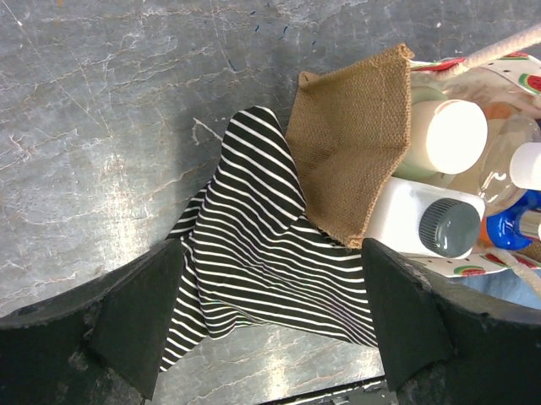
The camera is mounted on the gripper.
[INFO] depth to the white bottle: 7.8 inches
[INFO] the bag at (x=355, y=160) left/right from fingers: 2.5 inches right
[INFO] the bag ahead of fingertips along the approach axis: 4.0 inches
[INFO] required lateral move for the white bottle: Right
